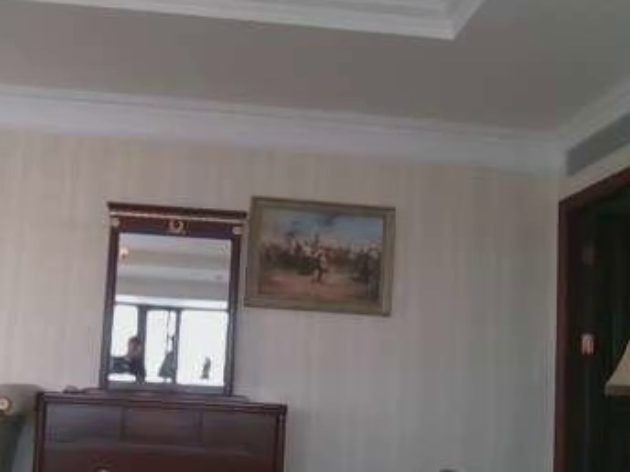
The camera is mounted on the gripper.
If you measured straight from the surface at (297,112) to the surface at (442,288) with a ruler, what would you get in m? No need to be exact. Tell me briefly.
I get 1.2 m.
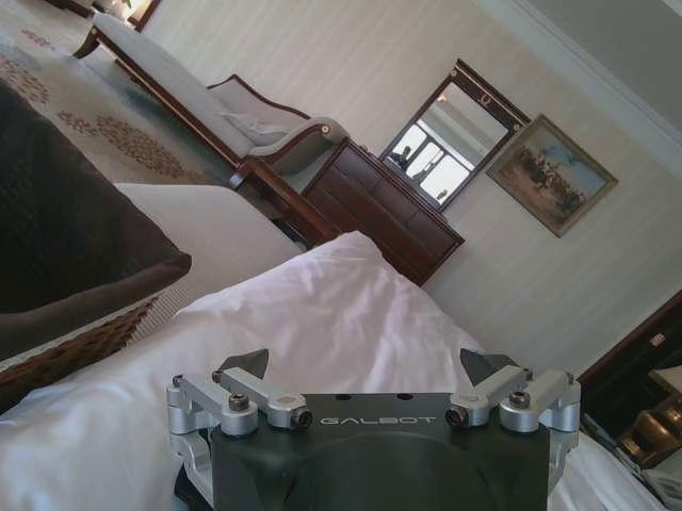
If you measured straight from the surface at (405,126) to the surface at (519,306) with a ruler, what would you get in m? No need to be exact. Tell me briefly.
I get 1.7 m.
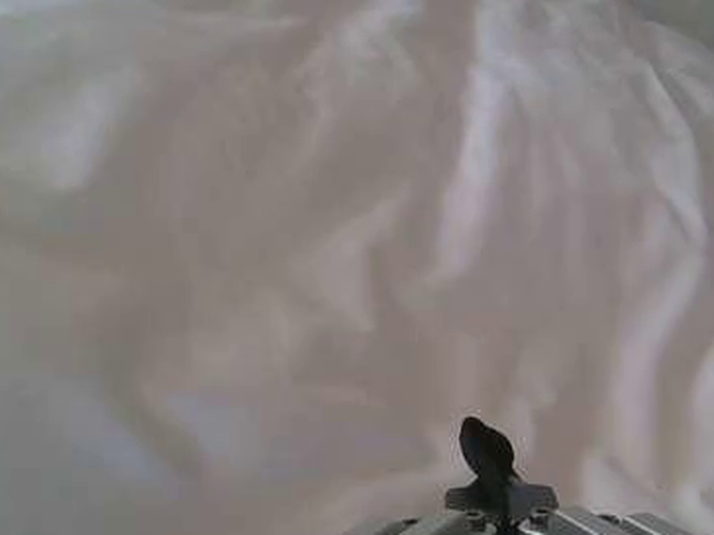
If you measured straight from the surface at (642,93) to the surface at (340,289) with a ruler, what would you get in m? No need to be exact. Tell me briefly.
I get 0.6 m.
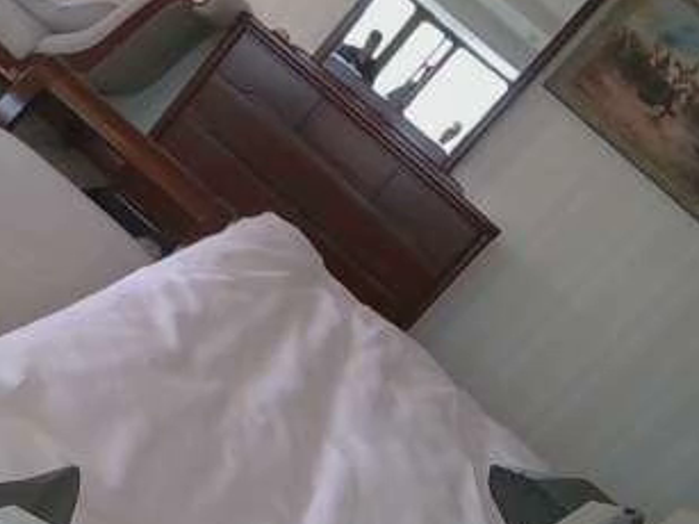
If you measured straight from the surface at (60,187) to the surface at (329,87) with a ruler, what would you get in m? No need to be exact. Tell me briefly.
I get 1.6 m.
